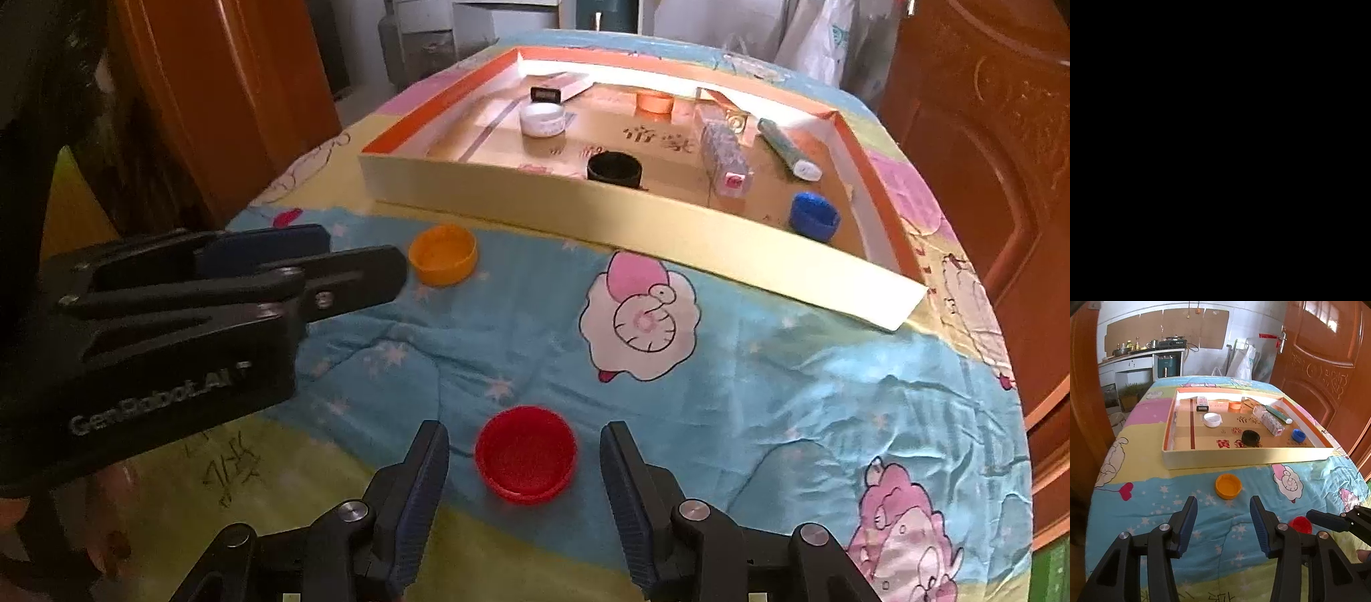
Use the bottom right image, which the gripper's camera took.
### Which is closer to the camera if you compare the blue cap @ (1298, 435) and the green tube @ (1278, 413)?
That would be the blue cap.

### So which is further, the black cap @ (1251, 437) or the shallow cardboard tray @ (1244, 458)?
The black cap is deeper.

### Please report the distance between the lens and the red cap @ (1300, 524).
Close to 12.8cm.

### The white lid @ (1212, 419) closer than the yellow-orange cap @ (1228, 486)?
no

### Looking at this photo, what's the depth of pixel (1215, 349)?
Pixel (1215, 349) sits about 163.6cm away.

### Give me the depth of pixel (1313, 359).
It's about 54.7cm away.

